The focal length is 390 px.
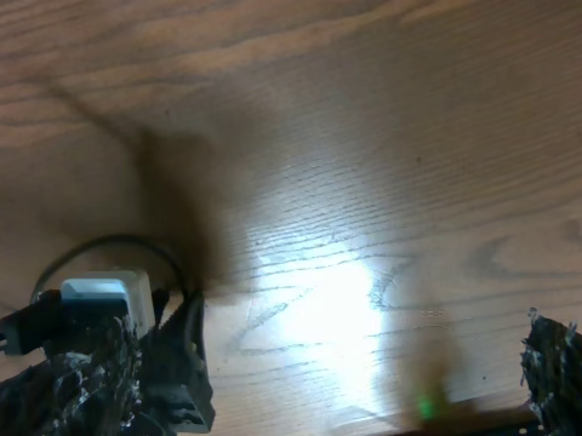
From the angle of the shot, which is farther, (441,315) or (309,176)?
(441,315)

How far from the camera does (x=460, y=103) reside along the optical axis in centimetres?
27.9

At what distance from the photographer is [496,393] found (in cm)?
36.6

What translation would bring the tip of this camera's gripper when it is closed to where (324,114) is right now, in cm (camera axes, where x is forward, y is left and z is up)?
(19.6, -1.8, 11.1)

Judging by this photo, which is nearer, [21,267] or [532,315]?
[532,315]

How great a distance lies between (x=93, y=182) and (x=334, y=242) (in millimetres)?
199

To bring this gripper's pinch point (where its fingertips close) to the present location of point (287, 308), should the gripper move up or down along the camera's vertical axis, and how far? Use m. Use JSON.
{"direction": "down", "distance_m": 0.046}

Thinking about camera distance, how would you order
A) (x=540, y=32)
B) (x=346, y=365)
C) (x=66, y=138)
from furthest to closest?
(x=346, y=365) → (x=66, y=138) → (x=540, y=32)

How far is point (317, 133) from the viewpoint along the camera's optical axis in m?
0.296

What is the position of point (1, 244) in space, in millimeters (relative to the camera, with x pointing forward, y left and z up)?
(353, 247, -22)

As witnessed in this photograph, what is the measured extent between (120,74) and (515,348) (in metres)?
0.403

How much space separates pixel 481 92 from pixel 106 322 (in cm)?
28.5

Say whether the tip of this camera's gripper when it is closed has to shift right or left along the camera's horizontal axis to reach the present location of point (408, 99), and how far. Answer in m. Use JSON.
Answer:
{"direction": "right", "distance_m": 0.079}

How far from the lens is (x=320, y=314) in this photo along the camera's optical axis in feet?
1.152

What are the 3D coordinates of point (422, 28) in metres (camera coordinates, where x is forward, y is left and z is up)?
(0.264, -0.091, 0.131)

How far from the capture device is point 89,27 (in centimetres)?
28.5

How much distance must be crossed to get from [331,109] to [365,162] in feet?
0.157

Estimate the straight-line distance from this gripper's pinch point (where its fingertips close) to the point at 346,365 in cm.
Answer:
29.7

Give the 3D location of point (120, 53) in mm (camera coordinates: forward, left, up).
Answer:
(290, 121, 118)

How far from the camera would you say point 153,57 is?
0.946 feet

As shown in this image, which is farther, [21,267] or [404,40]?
[21,267]

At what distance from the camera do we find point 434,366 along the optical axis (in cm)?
36.1

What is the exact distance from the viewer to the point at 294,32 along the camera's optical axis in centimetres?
27.3

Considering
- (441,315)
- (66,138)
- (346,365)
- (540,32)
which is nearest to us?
(540,32)

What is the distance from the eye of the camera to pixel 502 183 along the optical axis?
0.296 meters

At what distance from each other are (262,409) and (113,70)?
332 millimetres

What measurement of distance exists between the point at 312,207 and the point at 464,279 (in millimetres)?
145
